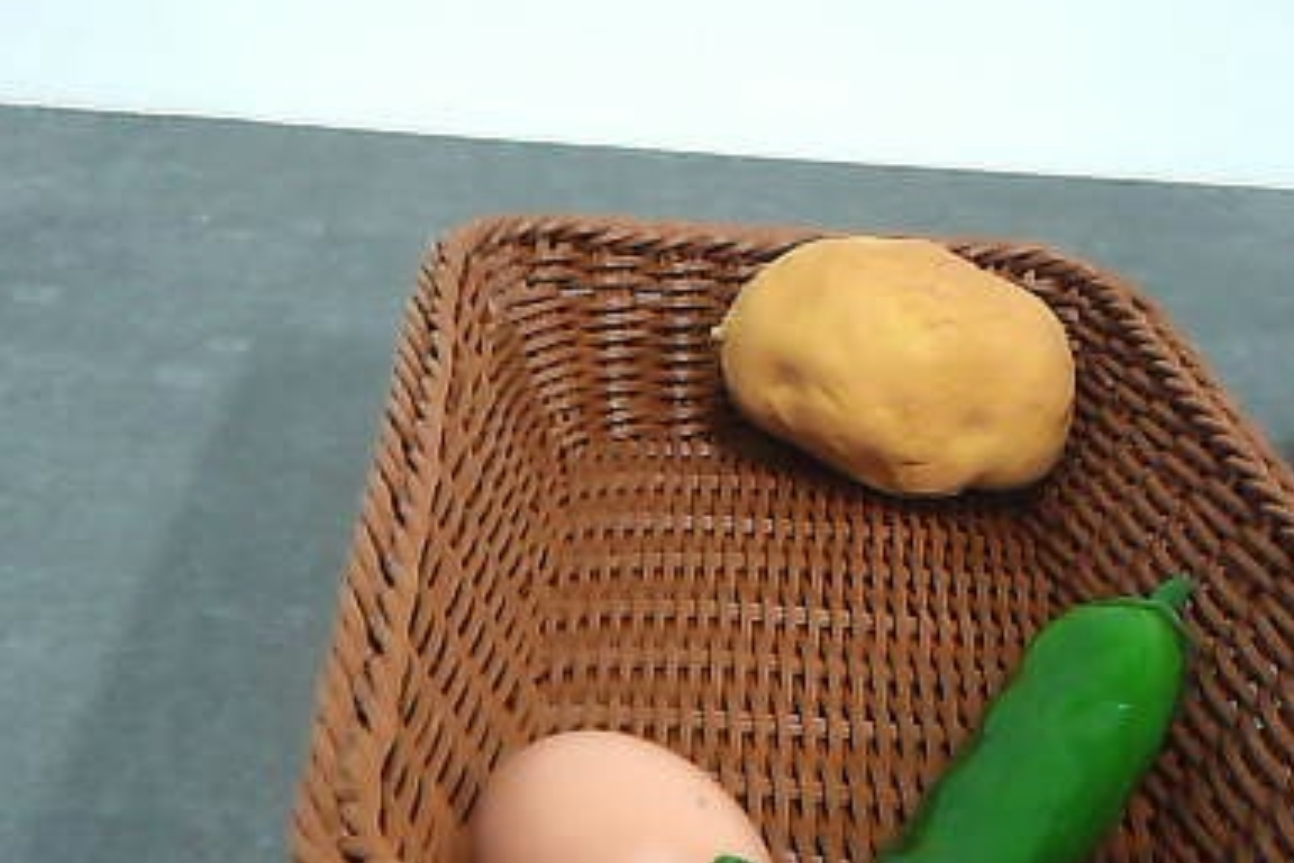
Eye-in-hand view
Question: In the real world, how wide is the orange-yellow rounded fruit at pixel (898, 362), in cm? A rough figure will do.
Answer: about 6 centimeters

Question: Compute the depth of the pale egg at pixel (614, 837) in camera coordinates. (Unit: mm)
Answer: about 241 millimeters

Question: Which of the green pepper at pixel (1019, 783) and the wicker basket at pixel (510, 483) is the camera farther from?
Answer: the wicker basket

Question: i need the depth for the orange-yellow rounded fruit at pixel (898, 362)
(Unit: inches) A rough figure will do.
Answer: about 15 inches

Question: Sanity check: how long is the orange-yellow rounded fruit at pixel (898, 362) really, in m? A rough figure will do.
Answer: about 0.09 meters

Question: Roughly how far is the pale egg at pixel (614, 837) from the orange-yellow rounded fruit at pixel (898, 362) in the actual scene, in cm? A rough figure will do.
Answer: about 18 centimeters

